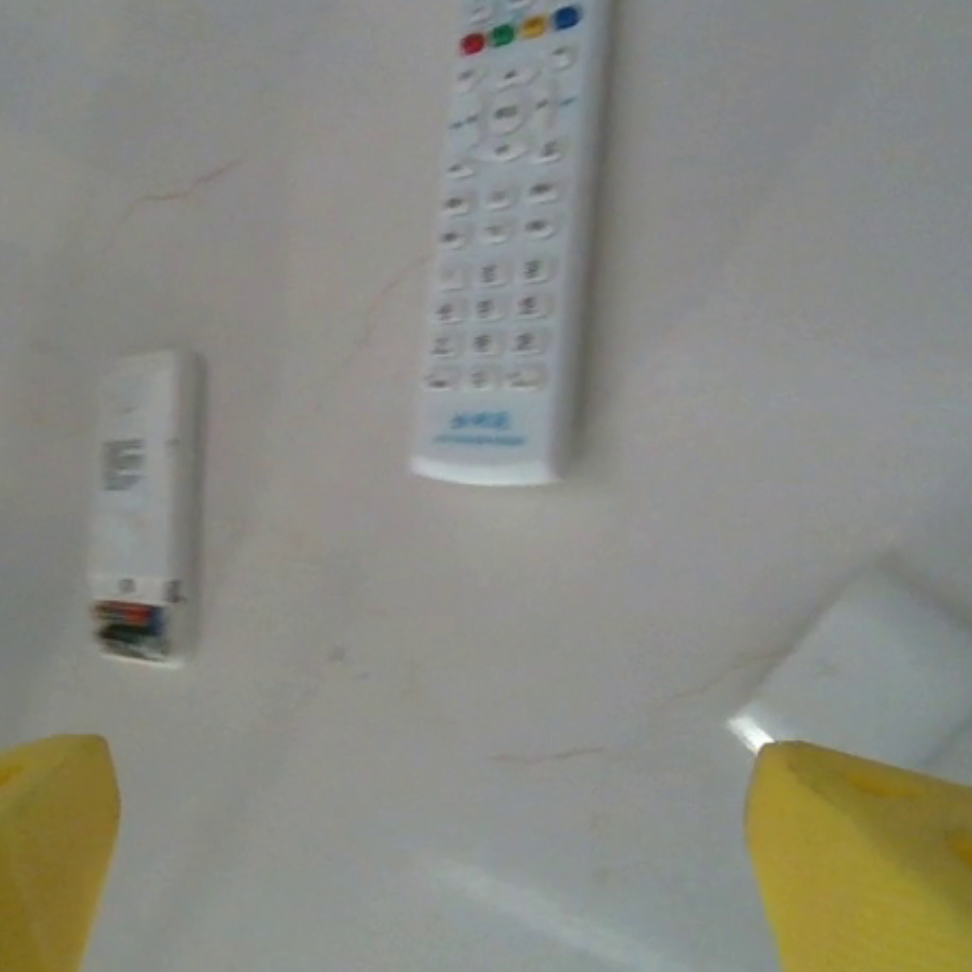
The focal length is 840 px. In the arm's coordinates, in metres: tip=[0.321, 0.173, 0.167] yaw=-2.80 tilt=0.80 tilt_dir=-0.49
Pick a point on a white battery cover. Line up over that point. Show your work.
White battery cover: pixel (871, 669)
Where the gripper would land: (756, 654)
Error right in the image ≈ 0.027 m
Error up in the image ≈ -0.001 m
Image right, in the arm's axes = (cos(yaw), sin(yaw)) = (cos(-2.80), sin(-2.80)) = (-0.942, -0.335)
Image up, in the arm's axes = (-sin(yaw), cos(yaw)) = (0.335, -0.942)
Move = error right × image right + error up × image up = 0.027 × (-0.942, -0.335) + (-0.001) × (0.335, -0.942) = (-0.026, -0.008) m
Goal = tip + move = (0.321, 0.173) + (-0.026, -0.008) = (0.295, 0.165) m
Distance to move = √((-0.026)² + (-0.008)²) = 0.027 m
Lined up to begin with (within 0.02 m)? 0.027 ≥ 0.02, so no
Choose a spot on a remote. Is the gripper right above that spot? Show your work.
Remote: pixel (147, 501)
Where the gripper would land: (756, 654)
Error right in the image ≈ -0.226 m
Error up in the image ≈ 0.046 m
Image right, in the arm's axes = (cos(yaw), sin(yaw)) = (cos(-2.80), sin(-2.80)) = (-0.942, -0.335)
Image up, in the arm's axes = (-sin(yaw), cos(yaw)) = (0.335, -0.942)
Move = error right × image right + error up × image up = -0.226 × (-0.942, -0.335) + 0.046 × (0.335, -0.942) = (0.228, 0.032) m
Goal = tip + move = (0.321, 0.173) + (0.228, 0.032) = (0.549, 0.205) m
Distance to move = √(0.228² + 0.032²) = 0.230 m
Lined up (within 0.02 m)? 0.230 ≥ 0.02, so no
